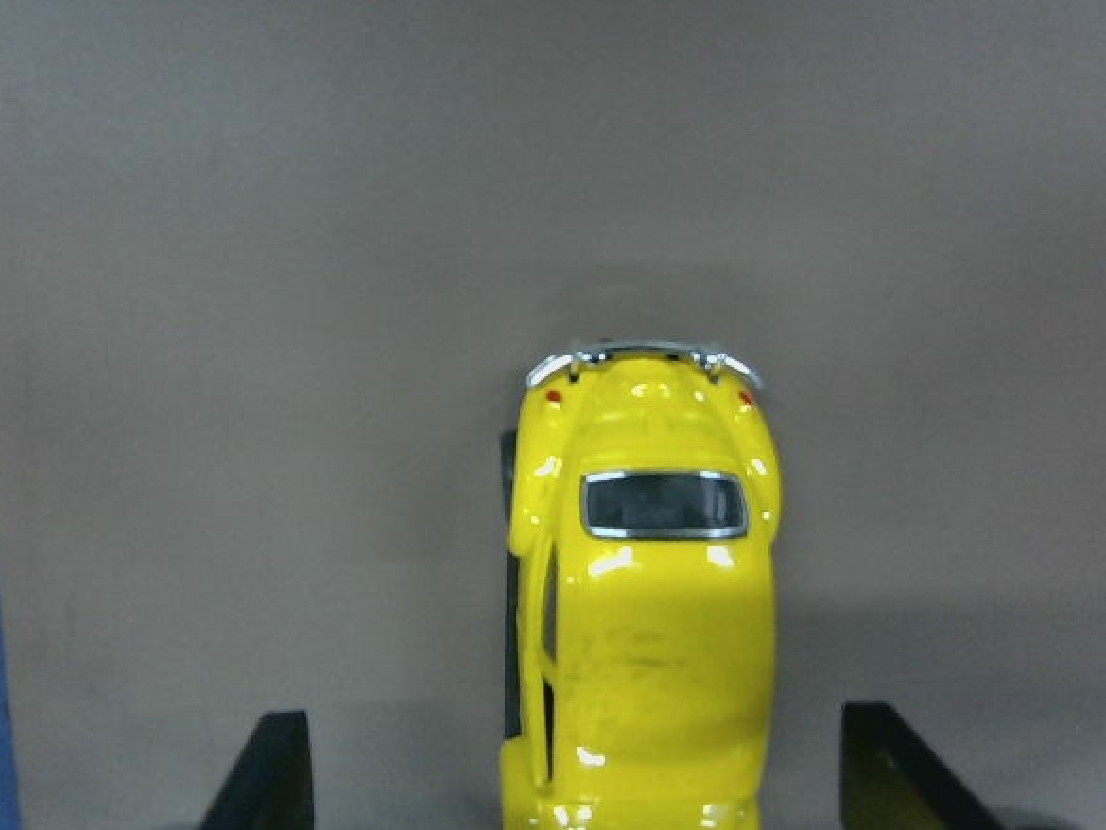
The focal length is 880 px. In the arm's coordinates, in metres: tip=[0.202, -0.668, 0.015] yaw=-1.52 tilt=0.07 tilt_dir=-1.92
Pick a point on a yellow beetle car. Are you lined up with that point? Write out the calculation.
Yellow beetle car: pixel (653, 617)
Spot straight below the gripper: (569, 726)
Error right in the picture ~ 0.010 m
Error up in the picture ~ 0.027 m
Picture right, in the arm's axes = (cos(yaw), sin(yaw)) = (cos(-1.52), sin(-1.52)) = (0.051, -0.999)
Picture up, in the arm's axes = (-sin(yaw), cos(yaw)) = (0.999, 0.051)
Move = error right * picture right + error up * picture up = 0.010 * (0.051, -0.999) + 0.027 * (0.999, 0.051) = (0.027, -0.009) m
Goal = tip + move = (0.202, -0.668) + (0.027, -0.009) = (0.229, -0.677) m
Length of the move = sqrt(0.027**2 + (-0.009)**2) = 0.028 m
Lined up (within 0.02 m)? 0.028 >= 0.02, so no
